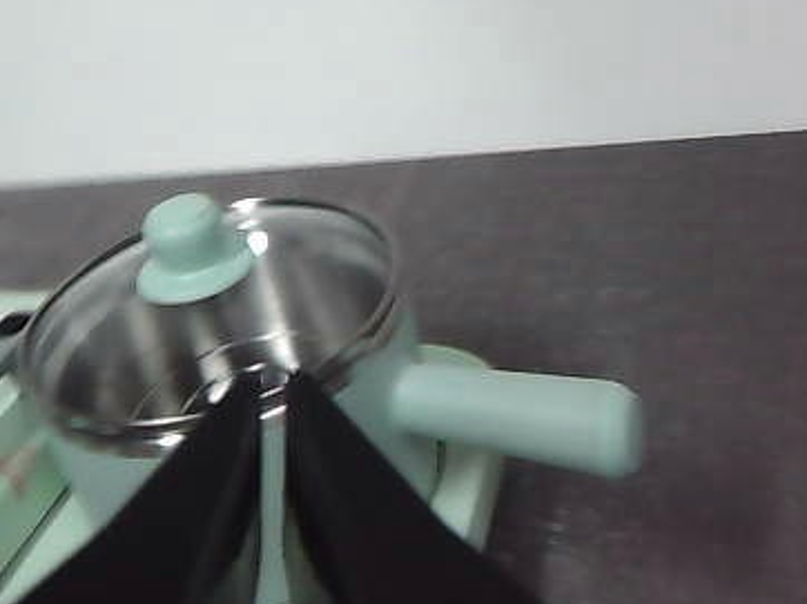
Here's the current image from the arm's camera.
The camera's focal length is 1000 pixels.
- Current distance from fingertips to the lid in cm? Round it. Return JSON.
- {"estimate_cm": 32}
